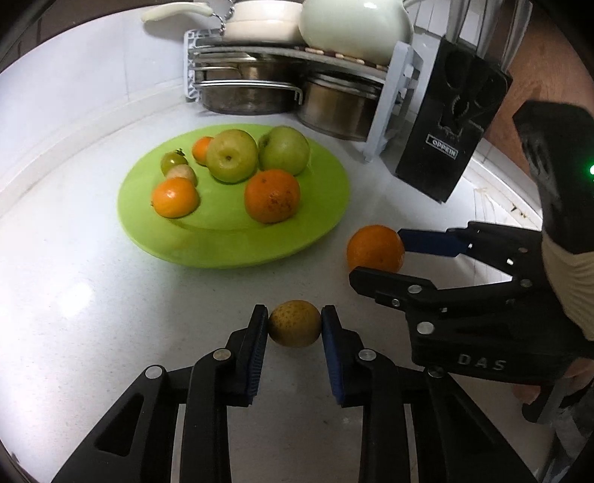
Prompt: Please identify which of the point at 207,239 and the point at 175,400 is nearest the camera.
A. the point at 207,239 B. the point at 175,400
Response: B

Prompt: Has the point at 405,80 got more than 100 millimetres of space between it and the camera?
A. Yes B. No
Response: A

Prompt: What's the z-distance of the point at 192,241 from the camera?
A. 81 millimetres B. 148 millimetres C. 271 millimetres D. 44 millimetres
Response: B

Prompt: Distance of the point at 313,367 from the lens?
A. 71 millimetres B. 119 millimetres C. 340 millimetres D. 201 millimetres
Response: B

